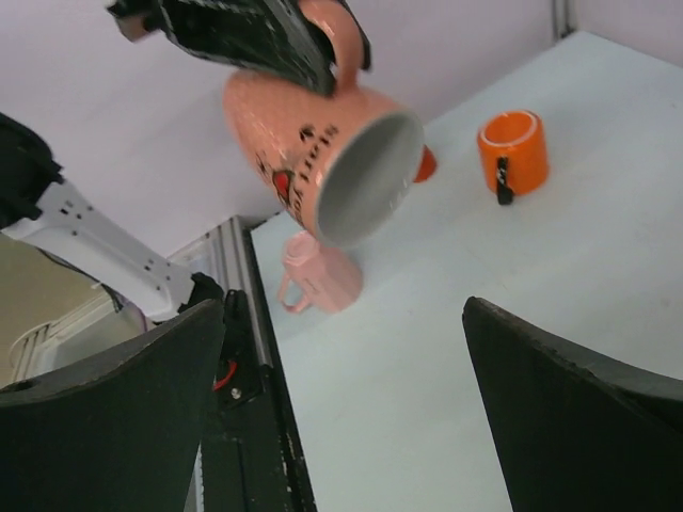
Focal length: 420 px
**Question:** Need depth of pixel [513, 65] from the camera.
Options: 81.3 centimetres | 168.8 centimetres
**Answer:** 81.3 centimetres

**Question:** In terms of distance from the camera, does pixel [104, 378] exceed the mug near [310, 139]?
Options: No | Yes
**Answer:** No

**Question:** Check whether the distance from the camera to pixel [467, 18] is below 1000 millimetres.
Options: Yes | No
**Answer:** Yes

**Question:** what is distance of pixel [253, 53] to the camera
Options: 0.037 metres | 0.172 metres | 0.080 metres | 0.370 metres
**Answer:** 0.172 metres

